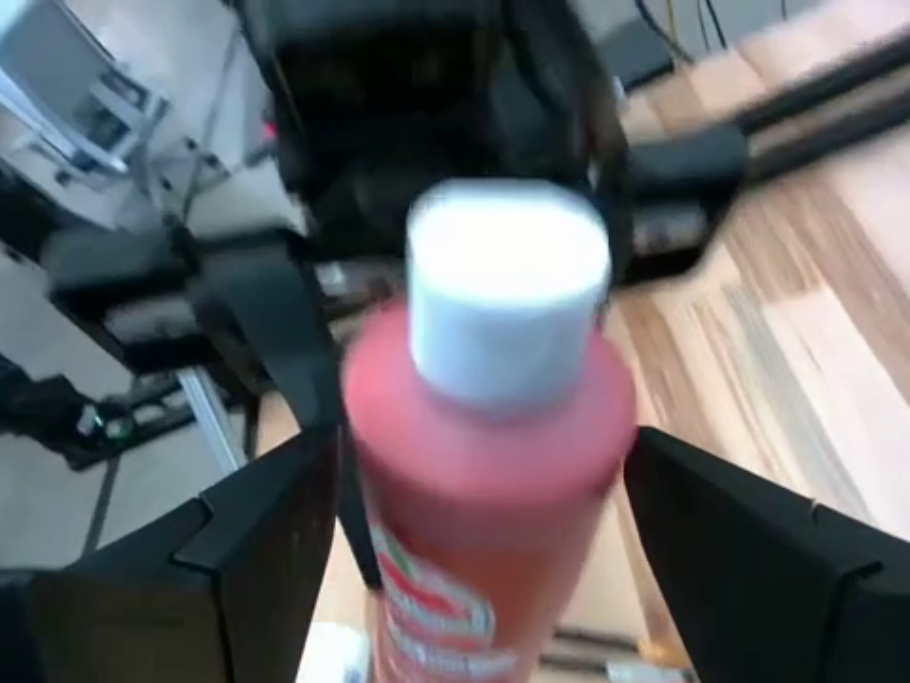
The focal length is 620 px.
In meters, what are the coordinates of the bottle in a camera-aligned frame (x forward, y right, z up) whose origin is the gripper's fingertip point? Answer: [-0.020, -0.001, 0.010]
